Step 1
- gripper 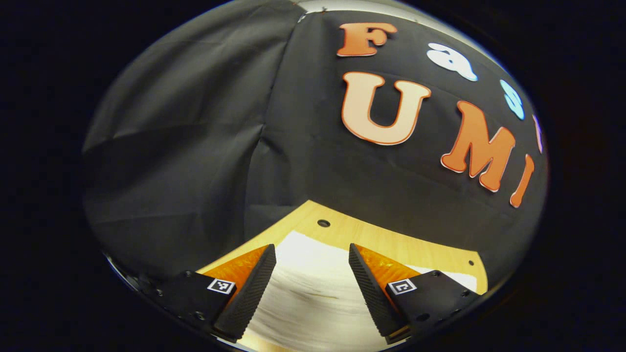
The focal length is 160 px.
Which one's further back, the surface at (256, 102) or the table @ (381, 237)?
The surface at (256, 102).
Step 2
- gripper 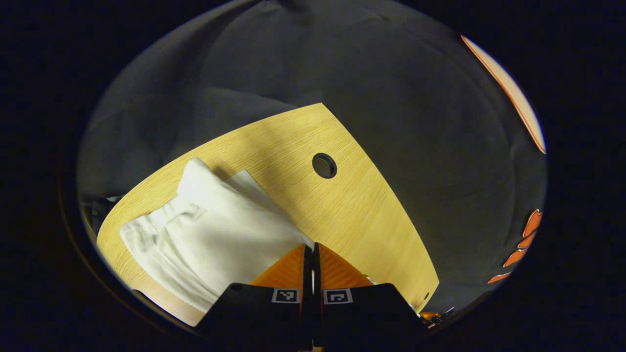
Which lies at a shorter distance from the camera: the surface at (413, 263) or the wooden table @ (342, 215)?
The wooden table @ (342, 215).
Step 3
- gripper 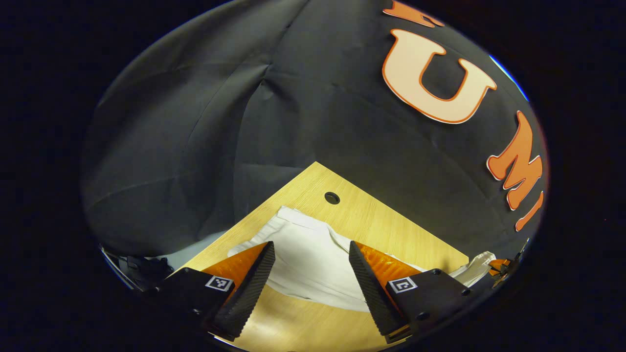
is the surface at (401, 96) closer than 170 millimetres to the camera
No.
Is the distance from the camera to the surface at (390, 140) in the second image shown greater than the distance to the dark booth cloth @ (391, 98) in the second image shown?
Yes.
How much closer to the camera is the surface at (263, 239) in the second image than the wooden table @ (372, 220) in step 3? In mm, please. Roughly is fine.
363 millimetres.
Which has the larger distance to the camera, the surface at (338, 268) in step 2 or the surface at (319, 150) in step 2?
The surface at (319, 150) in step 2.
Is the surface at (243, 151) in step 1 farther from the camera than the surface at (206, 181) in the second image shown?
Yes.
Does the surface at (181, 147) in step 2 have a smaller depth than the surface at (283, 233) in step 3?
No.
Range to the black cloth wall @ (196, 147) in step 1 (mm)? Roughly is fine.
Around 469 millimetres.
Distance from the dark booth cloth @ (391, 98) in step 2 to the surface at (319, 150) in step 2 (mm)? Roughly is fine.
Around 205 millimetres.
